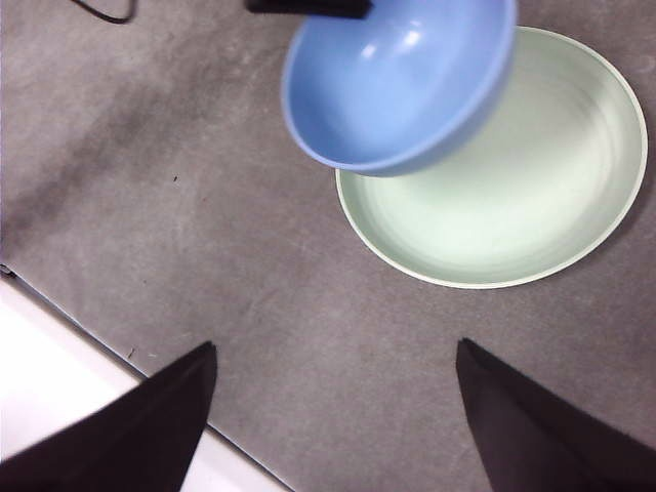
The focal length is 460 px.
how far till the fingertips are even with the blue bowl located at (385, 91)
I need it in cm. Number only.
19.6
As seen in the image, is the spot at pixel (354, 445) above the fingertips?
no
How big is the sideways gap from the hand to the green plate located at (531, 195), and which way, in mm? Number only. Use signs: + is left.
-132
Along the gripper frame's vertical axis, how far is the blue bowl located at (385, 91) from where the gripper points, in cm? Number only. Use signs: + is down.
-5.7
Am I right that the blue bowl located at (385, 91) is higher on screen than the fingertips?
yes
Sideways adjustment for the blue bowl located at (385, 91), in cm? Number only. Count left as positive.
-3.0
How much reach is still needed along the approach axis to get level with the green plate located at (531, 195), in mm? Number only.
201
